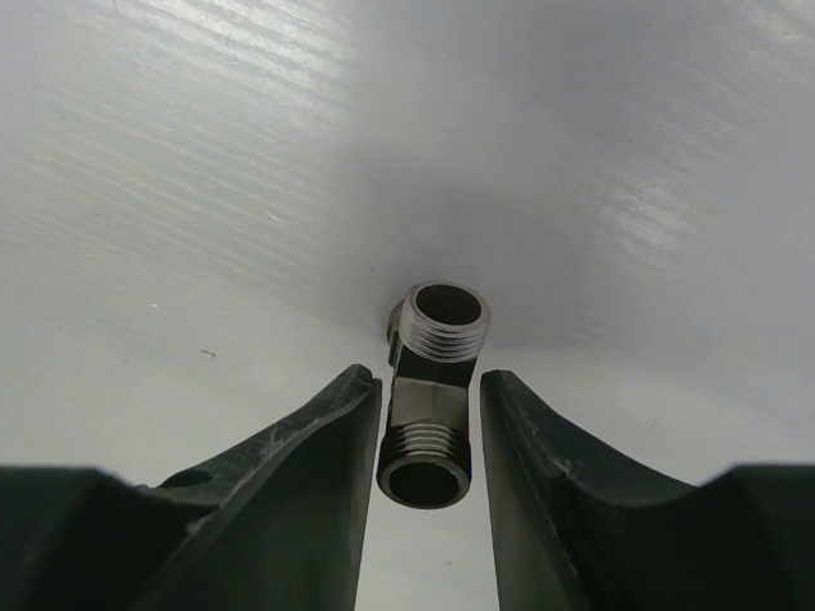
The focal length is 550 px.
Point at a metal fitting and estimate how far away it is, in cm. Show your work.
Pixel: (439, 321)
Endpoints: (416, 506), (443, 283)
Size in pixels = sqrt((443 - 416)**2 + (506 - 283)**2) = 225 px
Real size ~ 5.3 cm
Depth = focal length * real size / size in pixels = 550 * 5.3 / 225 = 13.0 cm
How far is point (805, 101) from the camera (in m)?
0.117
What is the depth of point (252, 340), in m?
0.165
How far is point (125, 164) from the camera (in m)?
0.132
